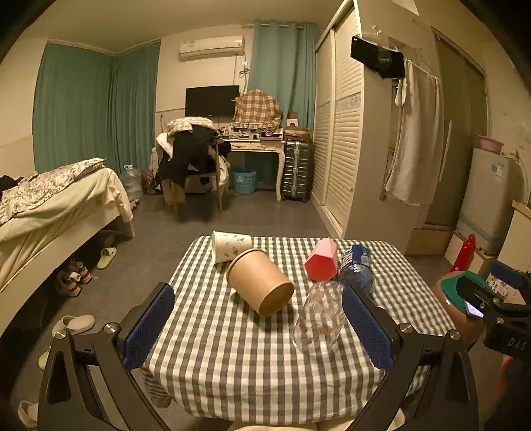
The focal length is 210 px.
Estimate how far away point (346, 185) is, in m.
1.443
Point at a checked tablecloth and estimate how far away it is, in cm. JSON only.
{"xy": [232, 347], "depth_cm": 25.9}
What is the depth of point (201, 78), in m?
2.169
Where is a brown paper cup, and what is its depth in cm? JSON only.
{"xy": [261, 282], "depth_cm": 29.9}
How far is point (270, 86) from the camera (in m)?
2.193
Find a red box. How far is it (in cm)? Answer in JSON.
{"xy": [322, 259], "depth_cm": 38.2}
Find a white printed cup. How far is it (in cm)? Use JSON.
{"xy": [230, 245], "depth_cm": 42.6}
